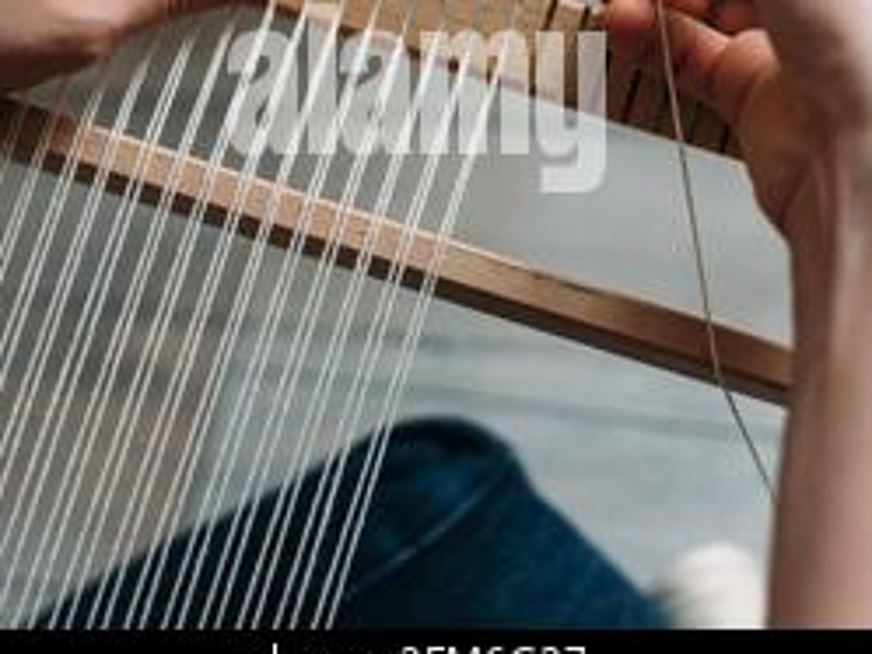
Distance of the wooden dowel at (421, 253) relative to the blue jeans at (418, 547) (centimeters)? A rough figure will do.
approximately 13 centimeters
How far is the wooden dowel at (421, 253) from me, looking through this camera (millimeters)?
approximately 987 millimeters
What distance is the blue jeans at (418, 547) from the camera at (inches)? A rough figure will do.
approximately 41 inches
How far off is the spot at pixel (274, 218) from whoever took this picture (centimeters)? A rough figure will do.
approximately 99 centimeters
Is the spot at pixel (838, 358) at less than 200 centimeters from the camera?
yes
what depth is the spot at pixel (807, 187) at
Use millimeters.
approximately 951 millimeters
